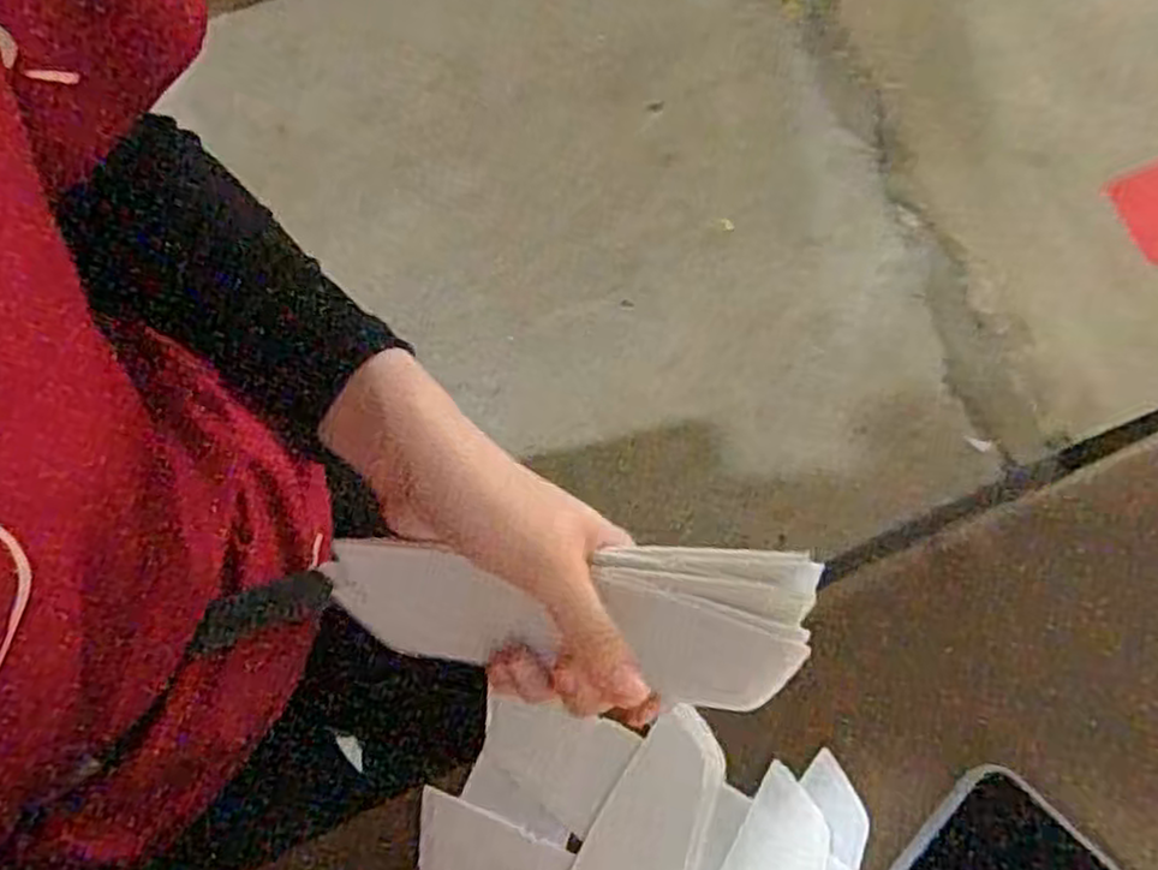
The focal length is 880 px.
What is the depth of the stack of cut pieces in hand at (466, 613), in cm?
33.3
